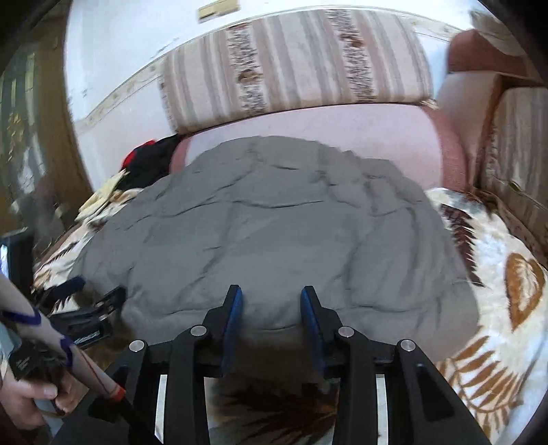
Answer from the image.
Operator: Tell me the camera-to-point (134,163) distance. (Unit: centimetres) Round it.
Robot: 68 cm
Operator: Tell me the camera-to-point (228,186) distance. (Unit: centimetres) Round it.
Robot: 21 cm
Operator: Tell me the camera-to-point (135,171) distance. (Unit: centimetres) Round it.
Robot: 67 cm
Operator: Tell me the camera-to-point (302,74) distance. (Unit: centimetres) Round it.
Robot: 39 cm
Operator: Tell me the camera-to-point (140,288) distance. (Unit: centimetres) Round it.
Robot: 16 cm
